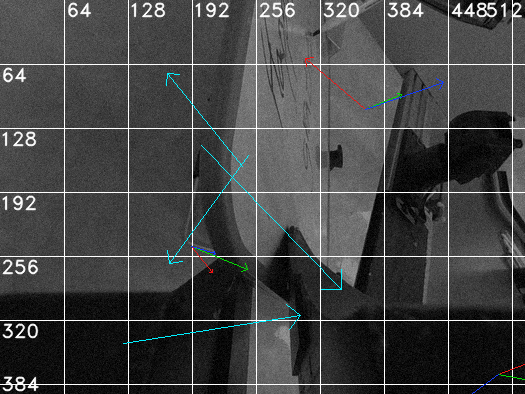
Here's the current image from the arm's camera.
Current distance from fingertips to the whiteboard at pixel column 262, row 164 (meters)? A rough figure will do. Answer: Looks like 0.05 m.
